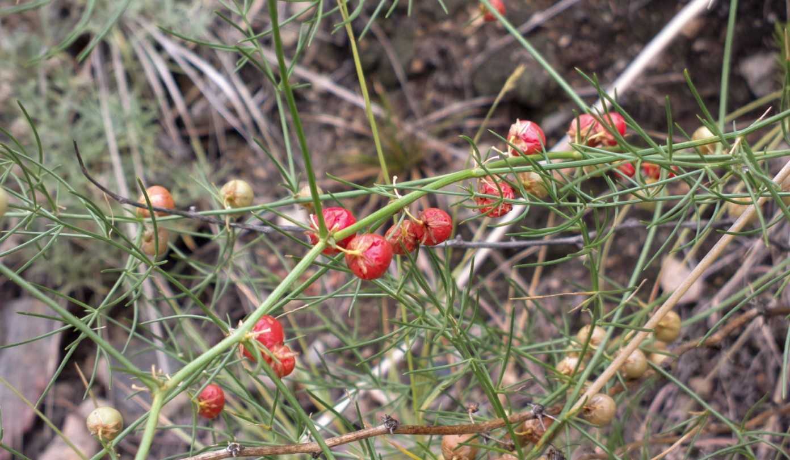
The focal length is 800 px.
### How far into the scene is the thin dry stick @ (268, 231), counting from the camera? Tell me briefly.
It's about 0.124 metres away.

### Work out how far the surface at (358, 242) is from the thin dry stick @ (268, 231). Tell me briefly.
About 0.028 metres apart.

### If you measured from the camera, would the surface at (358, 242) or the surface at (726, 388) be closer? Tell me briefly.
The surface at (358, 242) sits closer.

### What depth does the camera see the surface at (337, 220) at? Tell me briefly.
0.102 metres from the camera.

